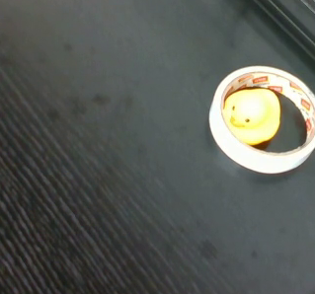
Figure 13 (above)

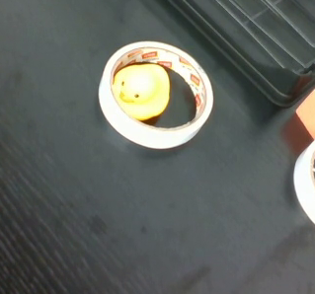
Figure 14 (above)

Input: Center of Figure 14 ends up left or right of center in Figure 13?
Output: right
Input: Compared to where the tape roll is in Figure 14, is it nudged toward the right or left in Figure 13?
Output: right
